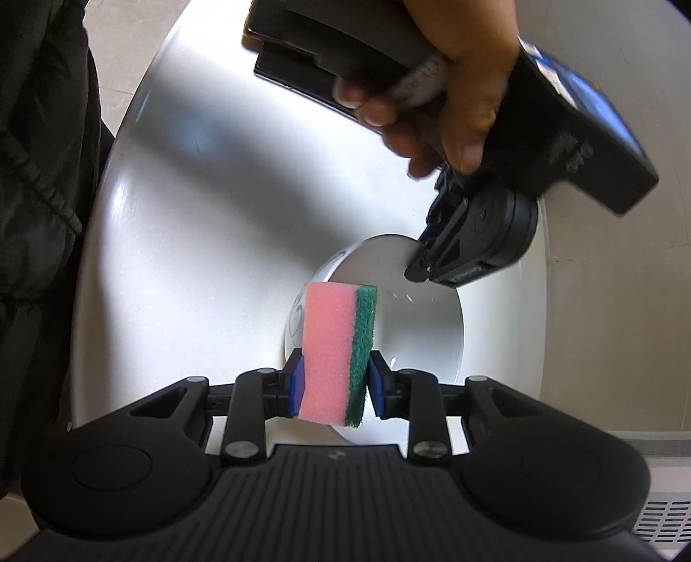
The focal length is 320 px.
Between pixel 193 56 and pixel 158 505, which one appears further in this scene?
pixel 193 56

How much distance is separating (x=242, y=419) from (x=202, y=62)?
26.3 cm

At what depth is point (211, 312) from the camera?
205 millimetres

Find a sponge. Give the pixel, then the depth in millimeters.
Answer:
(333, 350), 128 millimeters

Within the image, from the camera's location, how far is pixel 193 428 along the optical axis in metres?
0.070

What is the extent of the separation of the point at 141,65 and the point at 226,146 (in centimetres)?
105.6

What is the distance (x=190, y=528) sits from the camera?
0.115ft

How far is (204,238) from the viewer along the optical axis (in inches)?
8.02

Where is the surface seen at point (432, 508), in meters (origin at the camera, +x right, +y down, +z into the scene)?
(0.015, 0.036, 0.042)

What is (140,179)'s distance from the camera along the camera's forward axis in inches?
7.06

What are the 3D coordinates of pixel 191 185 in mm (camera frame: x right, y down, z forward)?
(-101, -66, 199)

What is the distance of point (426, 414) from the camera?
73 millimetres

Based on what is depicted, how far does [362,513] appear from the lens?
0.137 ft

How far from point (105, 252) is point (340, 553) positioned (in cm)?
20.6

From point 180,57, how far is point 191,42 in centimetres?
2.1

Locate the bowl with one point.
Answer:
[380, 319]

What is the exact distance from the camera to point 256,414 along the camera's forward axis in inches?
2.90

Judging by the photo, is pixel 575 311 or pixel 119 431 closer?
pixel 119 431

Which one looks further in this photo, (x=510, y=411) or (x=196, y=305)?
(x=196, y=305)
